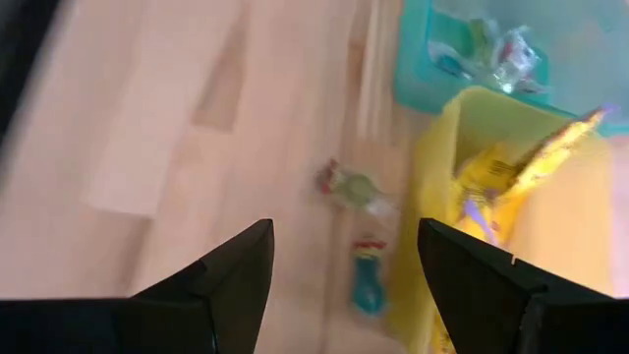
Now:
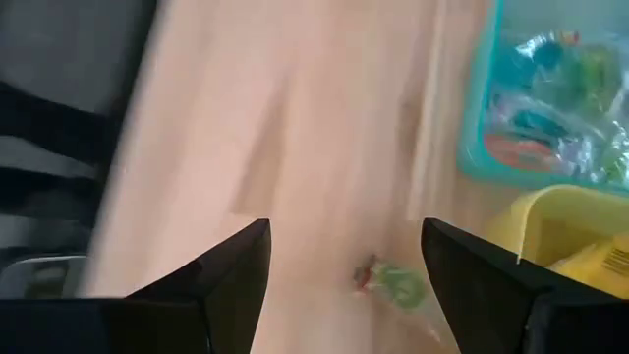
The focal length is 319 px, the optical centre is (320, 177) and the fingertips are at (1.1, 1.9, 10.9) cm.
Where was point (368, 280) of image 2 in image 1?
[329, 183]
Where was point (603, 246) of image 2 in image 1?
[490, 154]
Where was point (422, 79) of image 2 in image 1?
[365, 24]
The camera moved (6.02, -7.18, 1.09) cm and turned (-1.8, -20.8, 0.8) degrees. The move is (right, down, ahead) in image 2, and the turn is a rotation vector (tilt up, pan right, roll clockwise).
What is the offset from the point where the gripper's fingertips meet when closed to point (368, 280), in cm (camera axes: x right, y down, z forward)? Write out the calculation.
In image 1: (329, 183)
Lens distortion: small
Without the rotation = (329, 183) rotated by (1.8, 20.8, -0.8) degrees = (452, 172)
Parallax in y = 172 - 280 = -108 px
Pixels from centre = 172 - 177 = -5 px
Depth = (focal length * move down - pixels from centre * move ahead) / parallax = (319 * (-7.18) - (-5) * 1.09) / (-108) = (-2290.42 - (-5.45)) / (-108) = -2284.97 / (-108) = 21.2 cm
Right of the camera = (x - centre x) * depth / focal length = (368 - 320) * 21.2 / 319 = 3.2 cm
Down from the camera = (y - centre y) * depth / focal length = (280 - 177) * 21.2 / 319 = 6.8 cm
From the fingertips = (right, down, depth) - fingertips = (3.2, 6.8, 21.2) - (1.1, 1.9, 10.9) = (2.1, 4.9, 10.3) cm
Between the fingers? no
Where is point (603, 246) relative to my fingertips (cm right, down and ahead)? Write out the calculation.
In image 1: (490, 154)
Lens distortion: small
Without the rotation = (490, 154) rotated by (1.8, 20.8, -0.8) degrees = (686, 130)
Parallax in y = 130 - 246 = -116 px
Pixels from centre = 130 - 177 = -47 px
Depth = (focal length * move down - pixels from centre * move ahead) / parallax = (319 * (-7.18) - (-47) * 1.09) / (-116) = (-2290.42 - (-51.23)) / (-116) = -2239.19 / (-116) = 19.3 cm
Right of the camera ~ 17.4 cm
Down from the camera ~ 4.2 cm
From the fingertips = (right, down, depth) - fingertips = (17.4, 4.2, 19.3) - (1.1, 1.9, 10.9) = (16.3, 2.3, 8.4) cm
Between the fingers? no
